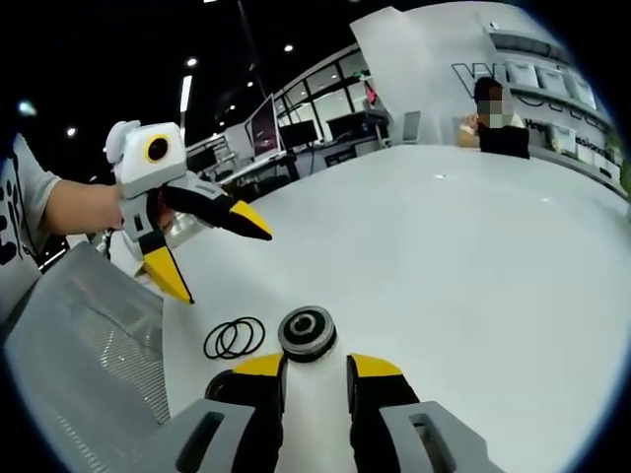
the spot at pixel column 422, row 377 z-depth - 10.1 cm
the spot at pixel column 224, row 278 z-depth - 27.4 cm
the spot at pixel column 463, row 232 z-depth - 21.0 cm
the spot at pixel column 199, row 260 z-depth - 36.5 cm
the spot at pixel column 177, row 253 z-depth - 45.5 cm
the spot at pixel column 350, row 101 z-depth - 283.5 cm
